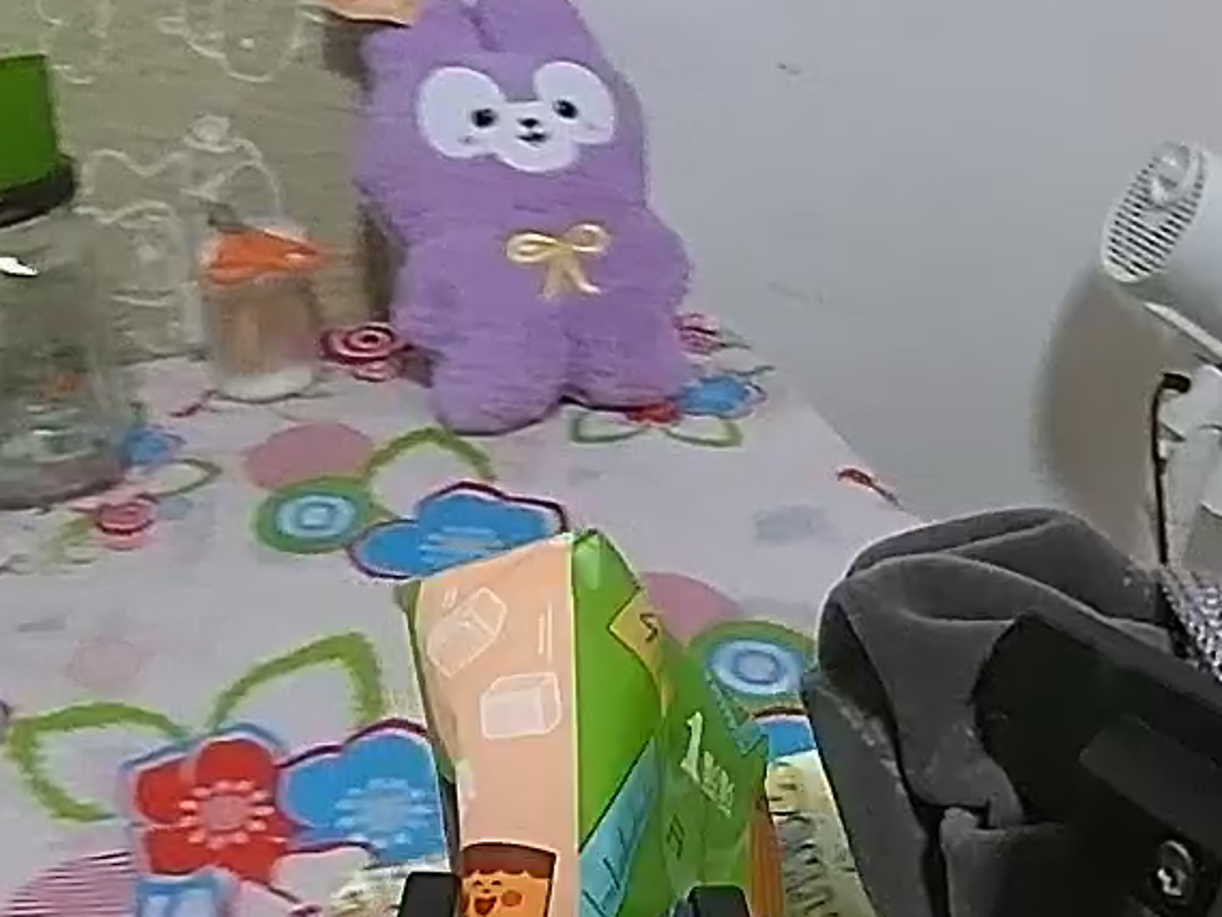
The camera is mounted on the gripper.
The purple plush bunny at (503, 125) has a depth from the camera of 0.563 metres.
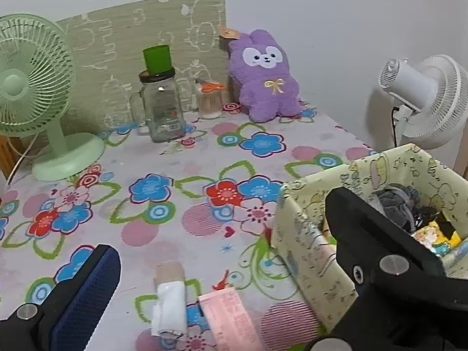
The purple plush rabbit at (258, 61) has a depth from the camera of 0.628 metres.
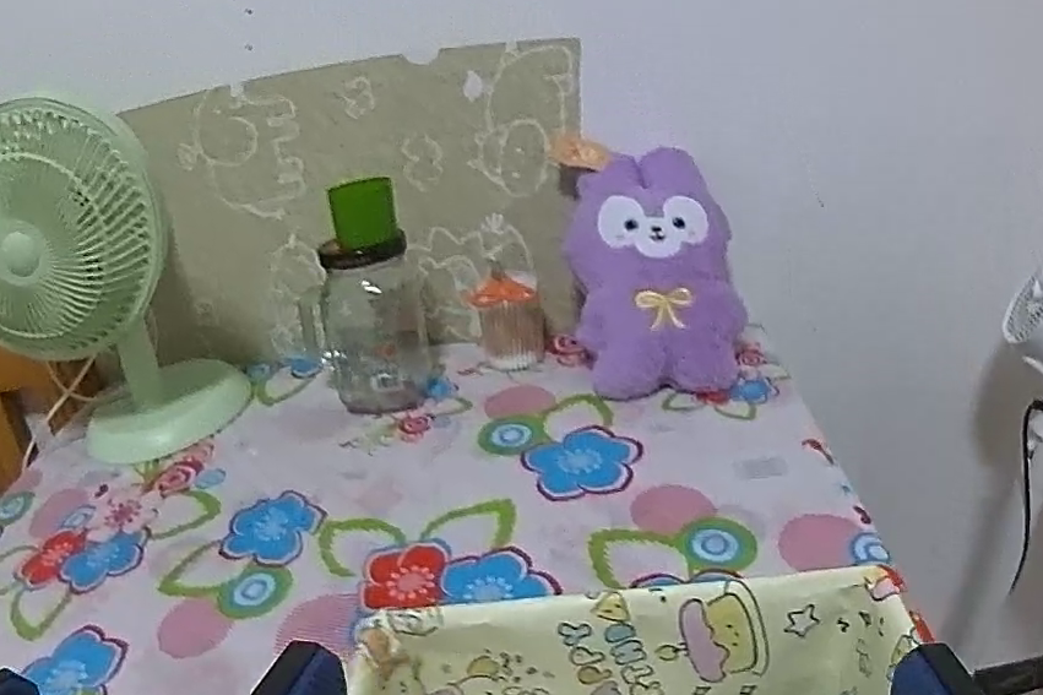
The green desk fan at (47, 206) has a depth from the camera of 0.395 metres.
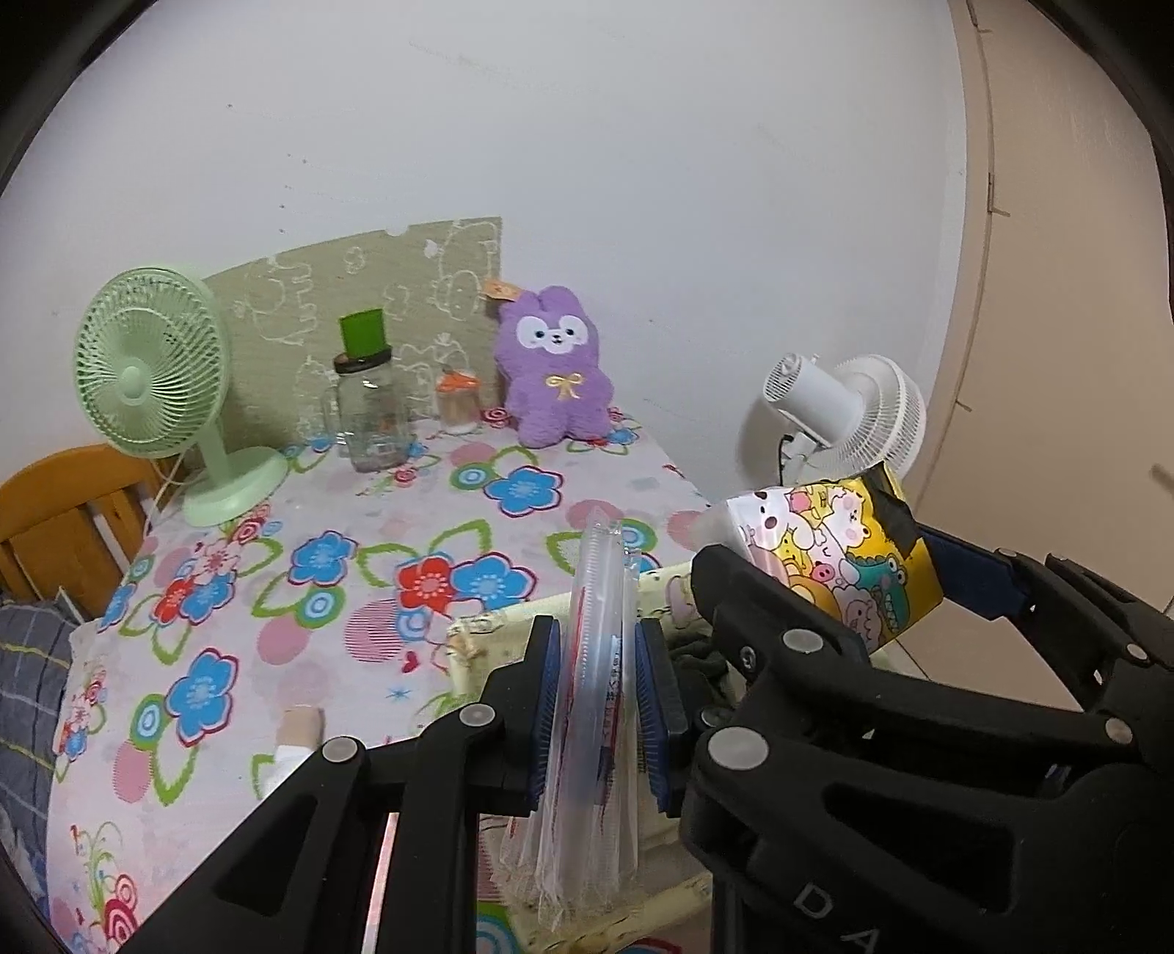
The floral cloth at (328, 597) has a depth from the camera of 0.333 metres.
